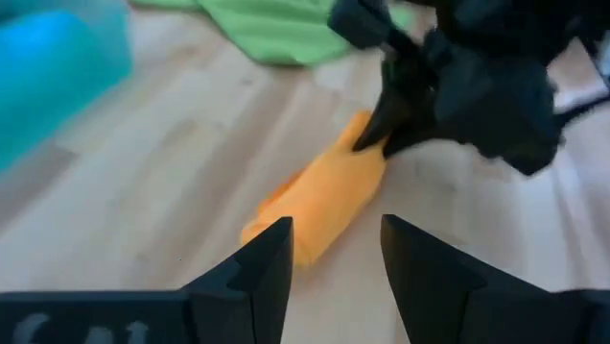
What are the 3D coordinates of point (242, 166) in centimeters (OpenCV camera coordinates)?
(-5.3, -0.4, 26.1)

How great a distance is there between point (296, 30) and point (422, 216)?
0.298 meters

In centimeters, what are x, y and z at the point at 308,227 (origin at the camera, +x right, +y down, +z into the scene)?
(0.2, 3.5, 19.8)

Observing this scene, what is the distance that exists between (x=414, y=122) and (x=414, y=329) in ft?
0.624

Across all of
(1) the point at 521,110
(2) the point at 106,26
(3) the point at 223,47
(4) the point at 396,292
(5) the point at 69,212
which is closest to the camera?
(4) the point at 396,292

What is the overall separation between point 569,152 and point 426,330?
0.348 metres

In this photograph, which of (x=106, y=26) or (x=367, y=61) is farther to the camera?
(x=367, y=61)

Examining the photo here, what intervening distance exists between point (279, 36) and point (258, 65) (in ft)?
0.216

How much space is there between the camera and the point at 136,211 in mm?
224

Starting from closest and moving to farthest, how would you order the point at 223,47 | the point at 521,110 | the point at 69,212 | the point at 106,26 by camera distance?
the point at 521,110 → the point at 69,212 → the point at 106,26 → the point at 223,47

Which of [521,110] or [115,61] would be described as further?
[115,61]

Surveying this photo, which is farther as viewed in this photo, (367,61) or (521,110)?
(367,61)

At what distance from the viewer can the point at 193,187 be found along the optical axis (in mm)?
242

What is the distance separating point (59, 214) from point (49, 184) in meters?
0.033

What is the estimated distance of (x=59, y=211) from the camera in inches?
8.60

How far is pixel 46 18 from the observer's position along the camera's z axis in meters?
0.241

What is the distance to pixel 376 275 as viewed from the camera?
8.23 inches

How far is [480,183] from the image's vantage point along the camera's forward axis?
275 mm

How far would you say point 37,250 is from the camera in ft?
0.652

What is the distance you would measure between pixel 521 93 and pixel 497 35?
0.045 meters

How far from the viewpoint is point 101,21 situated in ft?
0.926

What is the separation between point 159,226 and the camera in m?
0.218

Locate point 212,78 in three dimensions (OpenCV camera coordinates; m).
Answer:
(-0.101, -0.102, 0.341)
